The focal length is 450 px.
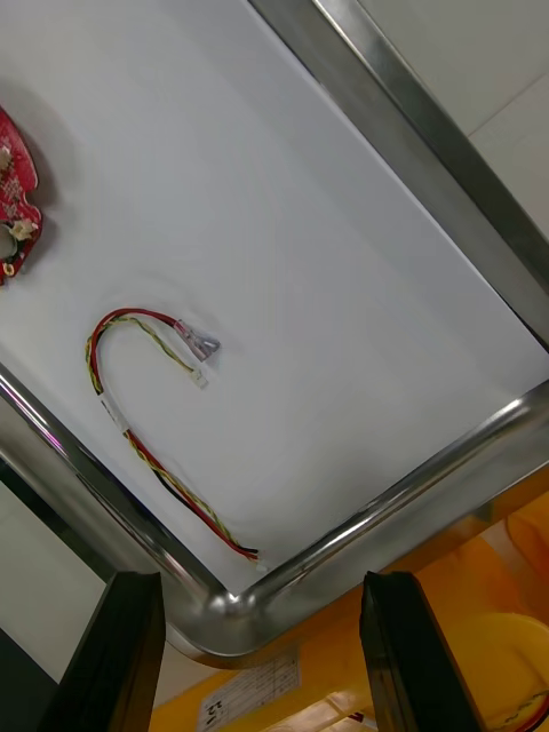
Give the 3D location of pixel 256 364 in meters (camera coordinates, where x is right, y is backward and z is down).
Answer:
(-0.004, -0.223, -0.001)

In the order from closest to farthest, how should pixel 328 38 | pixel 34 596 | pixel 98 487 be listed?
pixel 328 38 → pixel 98 487 → pixel 34 596

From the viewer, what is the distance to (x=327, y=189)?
200 mm

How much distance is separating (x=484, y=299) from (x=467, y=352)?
0.084 ft

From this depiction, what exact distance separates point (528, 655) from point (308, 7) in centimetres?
25.8

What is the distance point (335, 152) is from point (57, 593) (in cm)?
30.0

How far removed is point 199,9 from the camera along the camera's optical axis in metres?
0.188

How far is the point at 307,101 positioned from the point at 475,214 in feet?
0.281

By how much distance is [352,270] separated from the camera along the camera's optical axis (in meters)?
0.207

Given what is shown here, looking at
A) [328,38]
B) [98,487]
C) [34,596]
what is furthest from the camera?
[34,596]

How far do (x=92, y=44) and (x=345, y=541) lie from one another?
0.873ft

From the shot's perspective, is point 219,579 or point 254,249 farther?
point 219,579

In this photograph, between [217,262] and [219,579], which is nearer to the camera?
[217,262]

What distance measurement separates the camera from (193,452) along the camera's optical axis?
24.0cm

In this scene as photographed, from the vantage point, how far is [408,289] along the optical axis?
0.676ft

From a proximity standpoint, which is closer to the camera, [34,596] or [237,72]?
[237,72]

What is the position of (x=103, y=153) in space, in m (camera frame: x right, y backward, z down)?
(-0.075, -0.207, -0.098)

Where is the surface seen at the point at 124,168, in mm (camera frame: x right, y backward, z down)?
(-65, -208, -91)

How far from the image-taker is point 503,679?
173mm

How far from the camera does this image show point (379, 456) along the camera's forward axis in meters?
0.228

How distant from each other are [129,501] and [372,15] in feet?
0.850

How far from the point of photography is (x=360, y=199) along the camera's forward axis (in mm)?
199

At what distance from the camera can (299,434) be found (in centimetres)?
23.0
